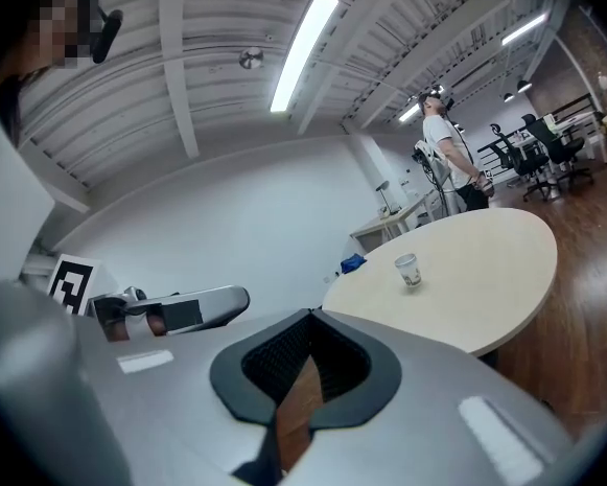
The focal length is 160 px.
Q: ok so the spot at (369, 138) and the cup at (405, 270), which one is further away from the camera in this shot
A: the spot at (369, 138)
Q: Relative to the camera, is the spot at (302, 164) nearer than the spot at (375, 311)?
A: no
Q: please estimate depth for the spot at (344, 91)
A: ~188 centimeters
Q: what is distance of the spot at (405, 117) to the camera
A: ~227 centimeters
